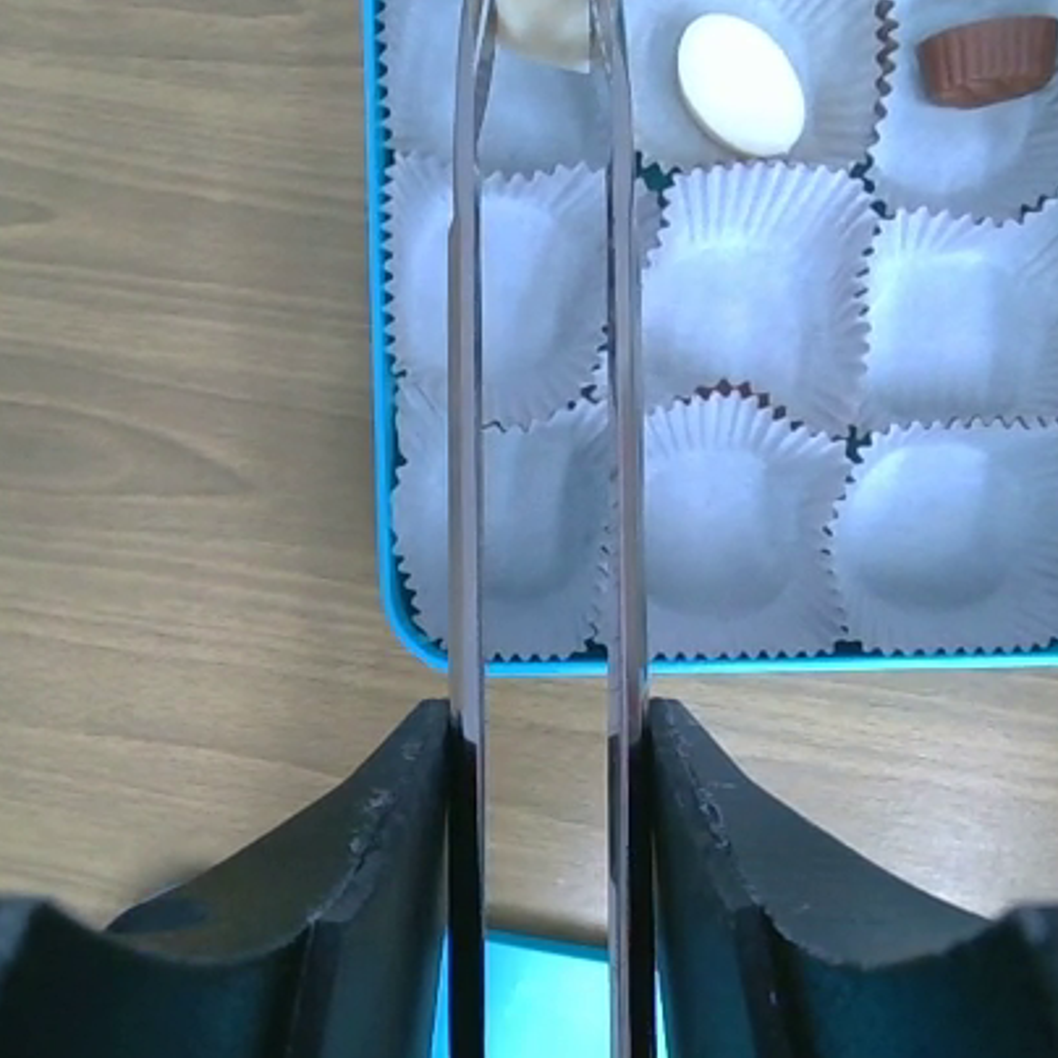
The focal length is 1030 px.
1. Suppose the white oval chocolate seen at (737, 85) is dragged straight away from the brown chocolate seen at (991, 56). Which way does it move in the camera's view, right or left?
Left.
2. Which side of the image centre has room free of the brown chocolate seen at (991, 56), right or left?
Left.
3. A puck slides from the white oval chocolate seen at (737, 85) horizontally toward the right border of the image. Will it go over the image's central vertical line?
No.
